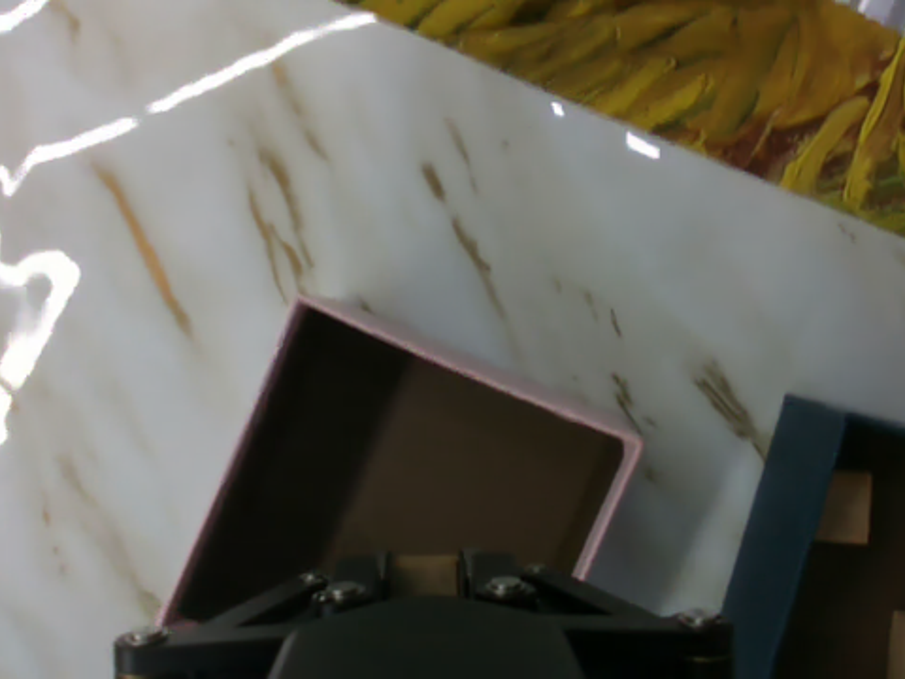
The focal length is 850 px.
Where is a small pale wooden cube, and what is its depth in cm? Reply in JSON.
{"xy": [851, 491], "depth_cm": 35.2}
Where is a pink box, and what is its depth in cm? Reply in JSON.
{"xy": [415, 453], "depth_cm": 39.8}
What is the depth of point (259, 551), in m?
0.40
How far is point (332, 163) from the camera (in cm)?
40.0
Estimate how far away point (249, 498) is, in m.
0.40
